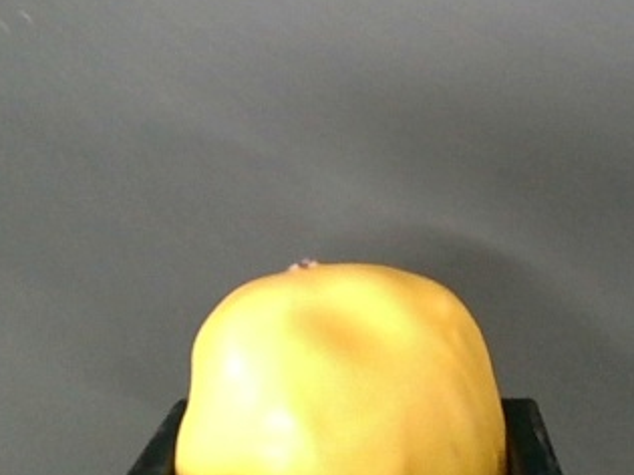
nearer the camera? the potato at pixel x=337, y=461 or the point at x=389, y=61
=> the potato at pixel x=337, y=461
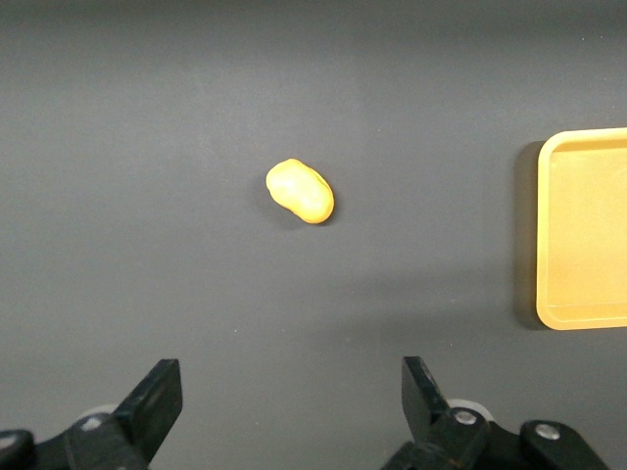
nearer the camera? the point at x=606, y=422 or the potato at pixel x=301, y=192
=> the potato at pixel x=301, y=192
